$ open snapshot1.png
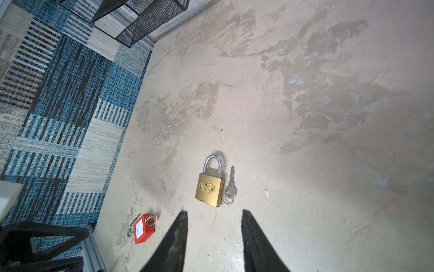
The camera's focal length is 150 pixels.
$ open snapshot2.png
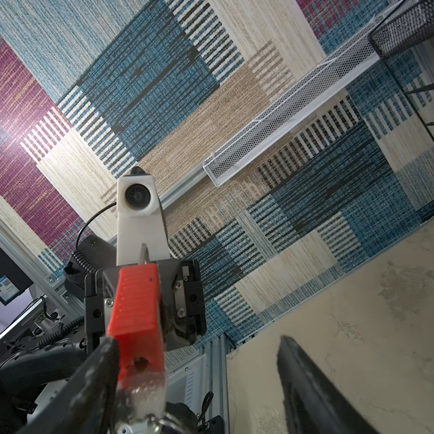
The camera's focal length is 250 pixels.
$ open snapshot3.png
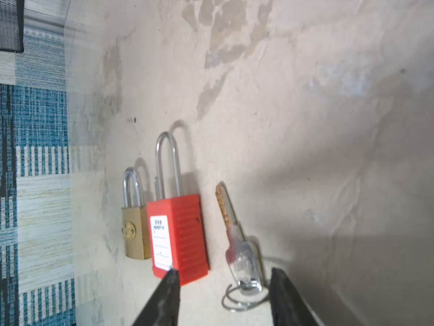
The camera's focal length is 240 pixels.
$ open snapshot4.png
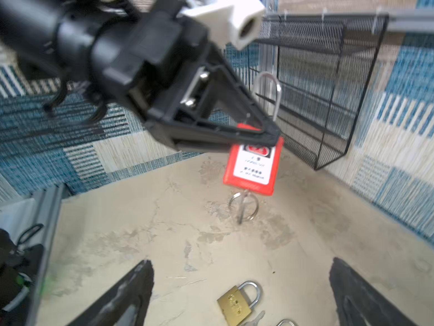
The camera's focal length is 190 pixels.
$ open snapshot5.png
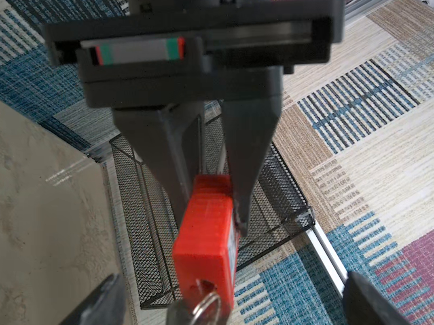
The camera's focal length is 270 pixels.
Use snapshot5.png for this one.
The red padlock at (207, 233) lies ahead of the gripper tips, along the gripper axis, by 16 mm.
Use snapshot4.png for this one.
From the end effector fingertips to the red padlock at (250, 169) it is 67 mm.
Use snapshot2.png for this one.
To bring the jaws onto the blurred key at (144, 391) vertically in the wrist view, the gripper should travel 27 mm down.
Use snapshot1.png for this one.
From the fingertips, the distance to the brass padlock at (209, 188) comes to 145 mm.
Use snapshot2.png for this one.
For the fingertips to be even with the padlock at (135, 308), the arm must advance 25 mm.
